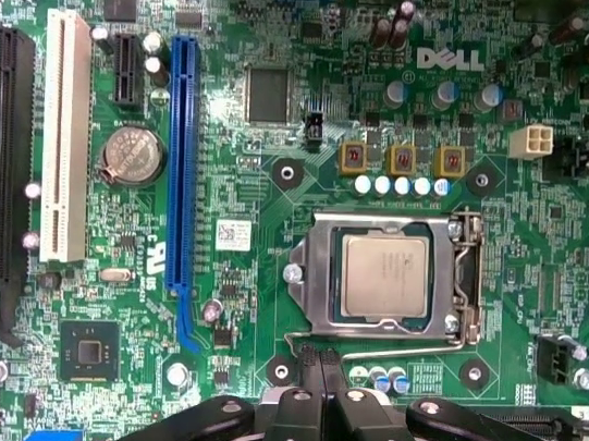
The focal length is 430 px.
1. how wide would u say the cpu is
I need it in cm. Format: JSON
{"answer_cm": 3.2}
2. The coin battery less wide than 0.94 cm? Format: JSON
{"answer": false}
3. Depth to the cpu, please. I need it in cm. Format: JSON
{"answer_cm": 16.0}
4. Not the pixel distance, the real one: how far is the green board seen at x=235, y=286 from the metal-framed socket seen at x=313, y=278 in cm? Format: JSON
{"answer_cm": 2.9}
